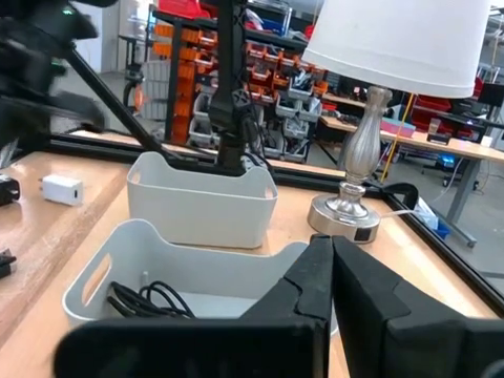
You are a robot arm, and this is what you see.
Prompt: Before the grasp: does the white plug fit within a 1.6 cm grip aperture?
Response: no

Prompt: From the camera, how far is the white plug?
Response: 46.8 cm

